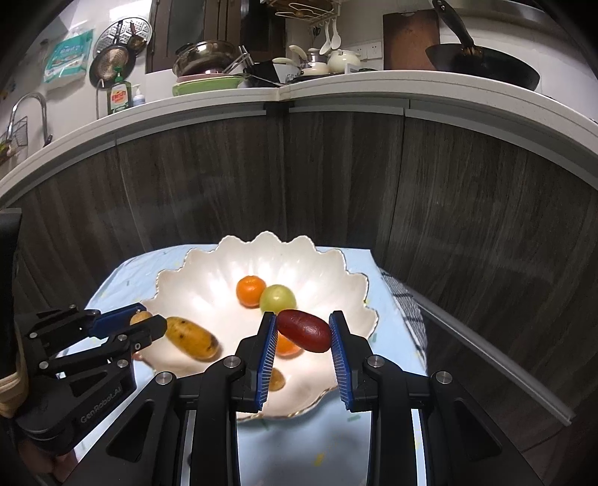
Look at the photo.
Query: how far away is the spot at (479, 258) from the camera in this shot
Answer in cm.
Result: 27.2
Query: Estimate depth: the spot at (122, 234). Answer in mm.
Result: 452
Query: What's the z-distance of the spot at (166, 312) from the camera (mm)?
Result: 263
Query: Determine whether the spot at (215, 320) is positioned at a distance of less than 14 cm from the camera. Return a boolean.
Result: False
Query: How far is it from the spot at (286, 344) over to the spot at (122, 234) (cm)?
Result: 51.0
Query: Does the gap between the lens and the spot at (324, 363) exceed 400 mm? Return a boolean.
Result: False
